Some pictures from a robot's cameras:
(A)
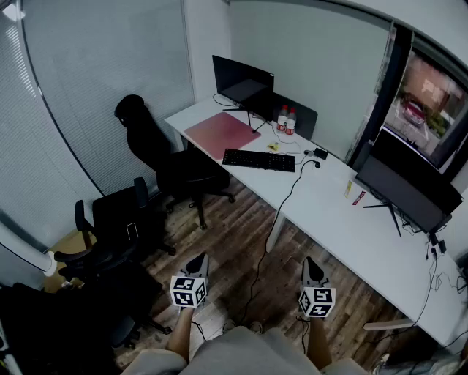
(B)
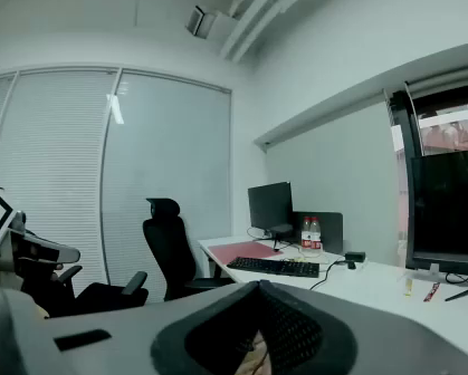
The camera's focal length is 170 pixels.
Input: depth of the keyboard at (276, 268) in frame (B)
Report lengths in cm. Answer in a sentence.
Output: From the lens, the keyboard at (276, 268) in frame (B) is about 68 cm away.
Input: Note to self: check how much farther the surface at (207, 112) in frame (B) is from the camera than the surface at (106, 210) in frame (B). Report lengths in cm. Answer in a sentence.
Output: From the camera, the surface at (207, 112) in frame (B) is more distant than the surface at (106, 210) in frame (B) by 44 cm.
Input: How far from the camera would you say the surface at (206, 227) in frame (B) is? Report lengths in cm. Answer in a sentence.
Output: The surface at (206, 227) in frame (B) has a depth from the camera of 153 cm.
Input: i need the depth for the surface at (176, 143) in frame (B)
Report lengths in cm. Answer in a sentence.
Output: Relative to the camera, the surface at (176, 143) in frame (B) sits at a depth of 150 cm.
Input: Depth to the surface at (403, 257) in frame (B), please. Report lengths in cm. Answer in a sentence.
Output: The surface at (403, 257) in frame (B) sits 59 cm from the camera.
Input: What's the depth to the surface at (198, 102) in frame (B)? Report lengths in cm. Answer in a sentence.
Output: The camera sees the surface at (198, 102) in frame (B) at a depth of 162 cm.
